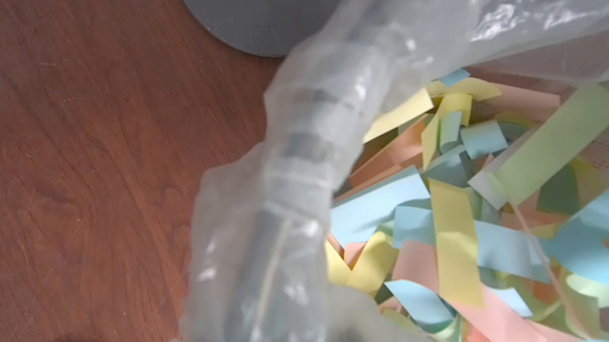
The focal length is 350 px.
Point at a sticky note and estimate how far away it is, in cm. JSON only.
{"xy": [461, 285], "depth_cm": 14.5}
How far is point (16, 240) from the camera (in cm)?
29.1
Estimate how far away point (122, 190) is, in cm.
29.9
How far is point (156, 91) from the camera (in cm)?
30.6
